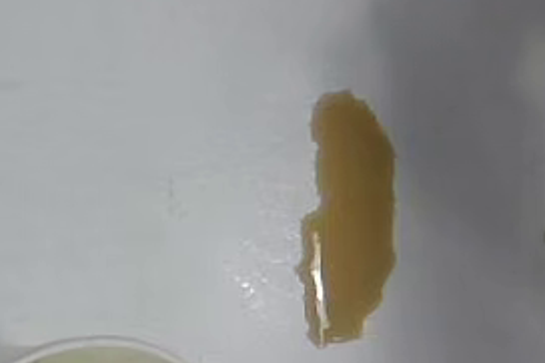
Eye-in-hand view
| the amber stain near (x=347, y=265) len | 7.2 cm |
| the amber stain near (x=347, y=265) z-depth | 31.0 cm |
